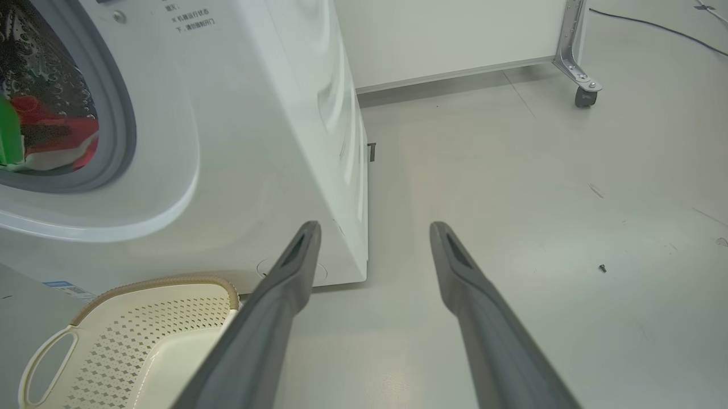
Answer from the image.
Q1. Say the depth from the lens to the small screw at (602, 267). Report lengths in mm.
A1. 390 millimeters.

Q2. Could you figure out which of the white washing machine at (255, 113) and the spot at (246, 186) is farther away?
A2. The spot at (246, 186).

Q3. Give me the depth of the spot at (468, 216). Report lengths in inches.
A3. 19.7 inches.

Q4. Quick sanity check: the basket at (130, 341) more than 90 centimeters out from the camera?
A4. Nope.

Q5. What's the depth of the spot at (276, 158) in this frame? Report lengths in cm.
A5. 24.3 centimeters.

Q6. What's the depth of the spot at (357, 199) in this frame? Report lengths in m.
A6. 0.449 meters.

